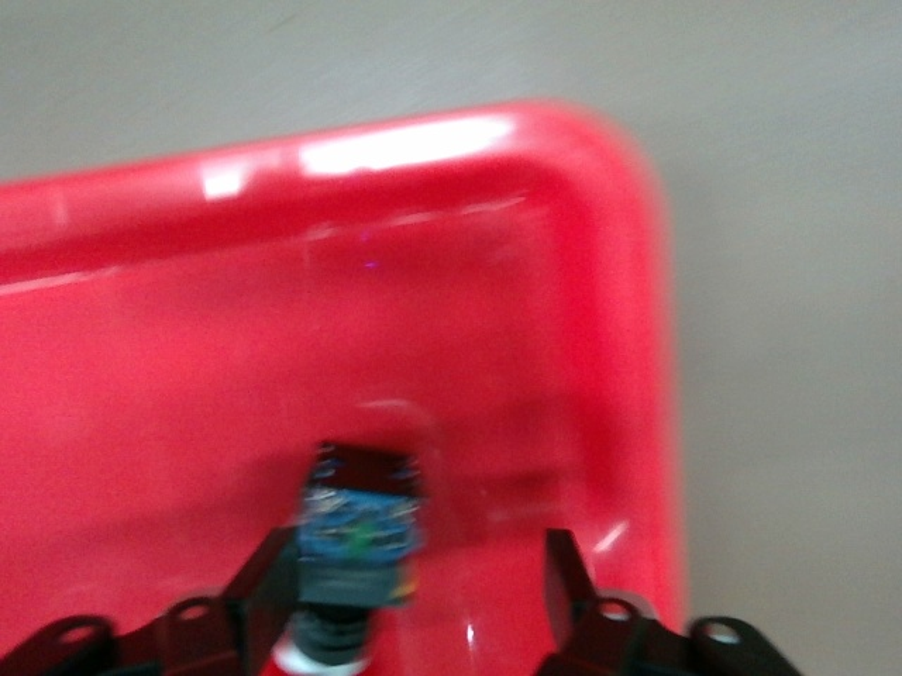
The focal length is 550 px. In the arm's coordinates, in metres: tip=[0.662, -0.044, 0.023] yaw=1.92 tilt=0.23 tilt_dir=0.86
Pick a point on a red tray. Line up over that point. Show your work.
Red tray: at (437, 288)
Spot straight below the gripper: (417, 505)
Offset right in the picture ~ 0.009 m
Offset up in the picture ~ 0.075 m
Picture right, in the arm's axes = (cos(yaw), sin(yaw)) = (cos(1.92), sin(1.92)) = (-0.342, 0.940)
Picture up, in the arm's axes = (-sin(yaw), cos(yaw)) = (-0.940, -0.342)
Move = offset right * picture right + offset up * picture up = 0.009 * (-0.342, 0.940) + 0.075 * (-0.940, -0.342) = (-0.074, -0.017) m
New position = tip + move = (0.662, -0.044) + (-0.074, -0.017) = (0.588, -0.061) m
Length of the move = sqrt((-0.074)**2 + (-0.017)**2) = 0.076 m
Lined up before the move (within 0.02 m)? 0.076 >= 0.02, so no
